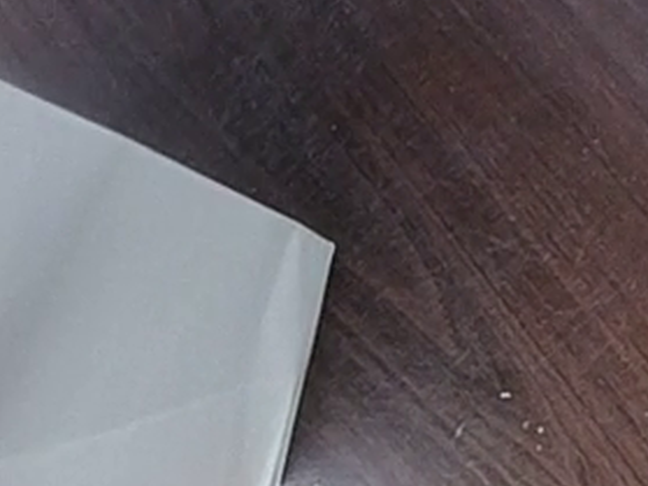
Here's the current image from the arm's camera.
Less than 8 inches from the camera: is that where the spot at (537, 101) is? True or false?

False

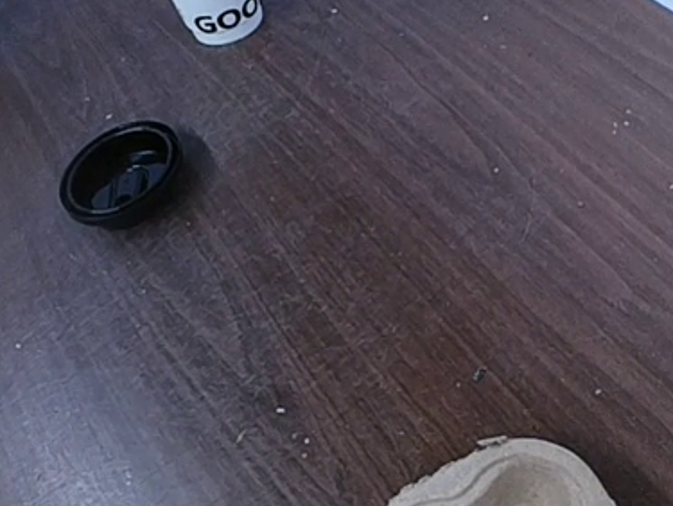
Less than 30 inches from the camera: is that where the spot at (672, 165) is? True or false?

True

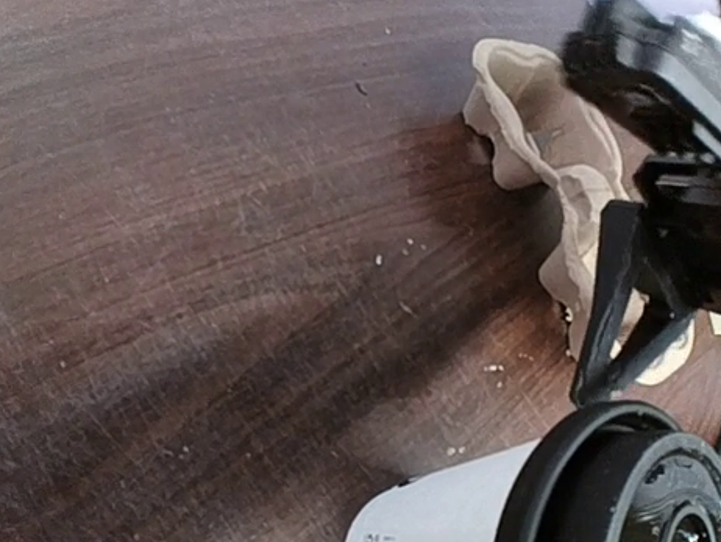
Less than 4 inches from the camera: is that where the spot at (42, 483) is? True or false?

False

